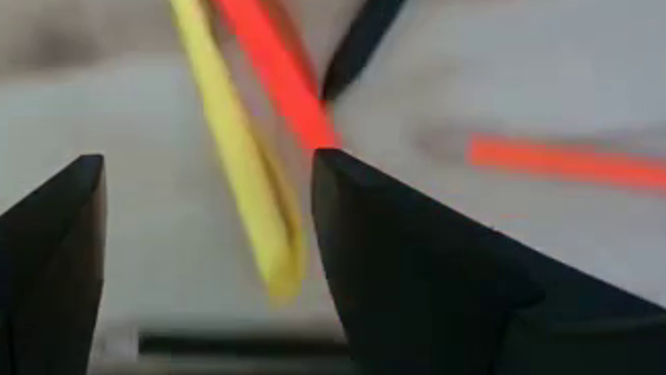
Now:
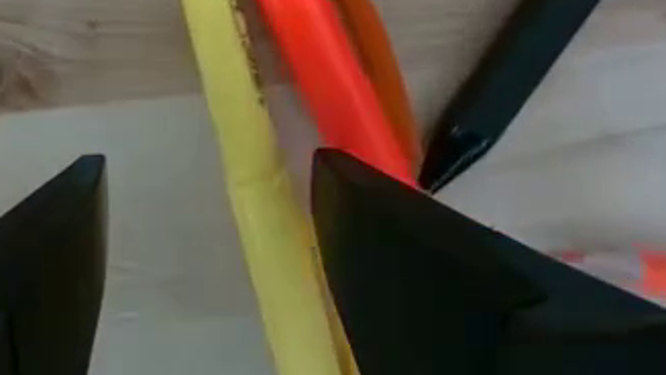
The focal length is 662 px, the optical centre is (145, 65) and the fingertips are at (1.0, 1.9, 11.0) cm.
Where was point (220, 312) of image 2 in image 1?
[205, 197]
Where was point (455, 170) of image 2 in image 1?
[339, 89]
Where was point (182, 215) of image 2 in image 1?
[178, 134]
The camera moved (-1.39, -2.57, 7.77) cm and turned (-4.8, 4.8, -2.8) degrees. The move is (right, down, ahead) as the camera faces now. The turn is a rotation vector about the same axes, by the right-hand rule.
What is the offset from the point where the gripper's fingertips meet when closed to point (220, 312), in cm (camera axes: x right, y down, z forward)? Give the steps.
In image 1: (205, 197)
Lens distortion: small
Corrected for the turn = (205, 197) rotated by (4.8, -4.8, 2.8) degrees = (144, 141)
Parallax in y = 141 - 312 = -171 px
Pixels from centre = 141 - 65 = 76 px
Depth = (focal length * move down - pixels from centre * move ahead) / parallax = (662 * (-2.57) - 76 * 7.77) / (-171) = (-1701.34 - 590.52) / (-171) = -2291.86 / (-171) = 13.4 cm
Right of the camera = (x - centre x) * depth / focal length = (220 - 145) * 13.4 / 662 = 1.5 cm
Down from the camera = (y - centre y) * depth / focal length = (312 - 65) * 13.4 / 662 = 5.0 cm
Offset = (right, down, depth) - fingertips = (1.5, 5.0, 13.4) - (1.0, 1.9, 11.0) = (0.5, 3.1, 2.4) cm
Is that point where the fingertips would close? no
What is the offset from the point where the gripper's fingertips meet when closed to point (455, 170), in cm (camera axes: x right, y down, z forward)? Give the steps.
In image 1: (339, 89)
Lens distortion: small
Corrected for the turn = (339, 89) rotated by (4.8, -4.8, 2.8) degrees = (280, 41)
Parallax in x = 280 - 455 = -175 px
Pixels from centre = 280 - 145 = 135 px
Depth = (focal length * move right - pixels from centre * move ahead) / parallax = (662 * (-1.39) - 135 * 7.77) / (-175) = (-920.18 - 1048.95) / (-175) = -1969.13 / (-175) = 11.3 cm
Right of the camera = (x - centre x) * depth / focal length = (455 - 145) * 11.3 / 662 = 5.3 cm
Down from the camera = (y - centre y) * depth / focal length = (170 - 65) * 11.3 / 662 = 1.8 cm
Offset = (right, down, depth) - fingertips = (5.3, 1.8, 11.3) - (1.0, 1.9, 11.0) = (4.3, -0.1, 0.3) cm
Is that point where the fingertips would close? maybe
